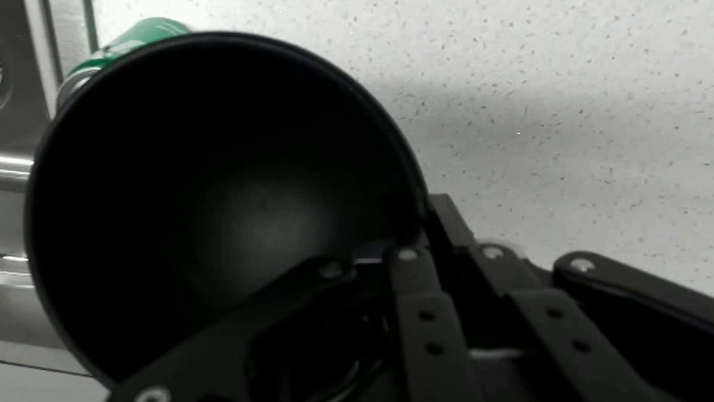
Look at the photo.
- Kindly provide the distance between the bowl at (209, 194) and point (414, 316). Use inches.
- Roughly 5.2in in a straight line.
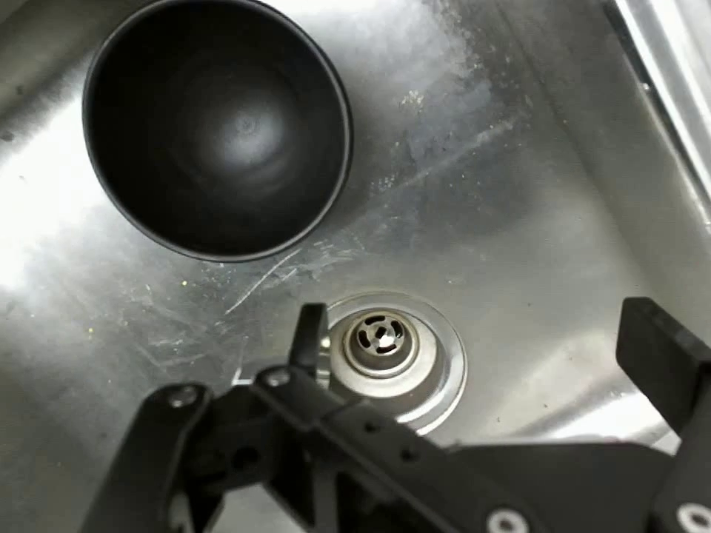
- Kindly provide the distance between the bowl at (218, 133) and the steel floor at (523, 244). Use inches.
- Roughly 7.1in in a straight line.
